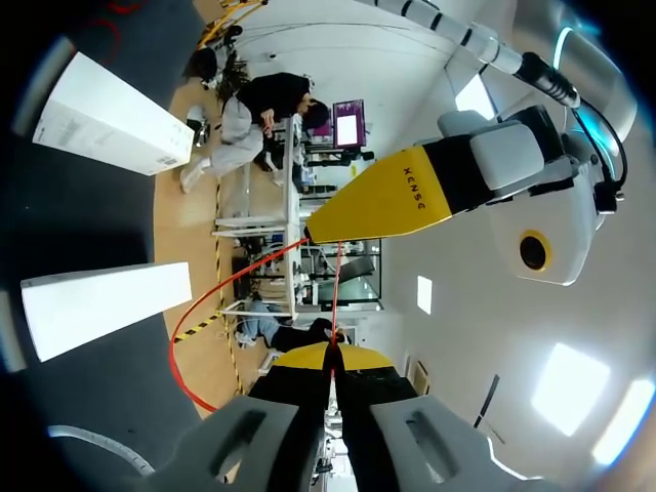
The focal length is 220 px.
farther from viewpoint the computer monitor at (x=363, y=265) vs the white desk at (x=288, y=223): the computer monitor
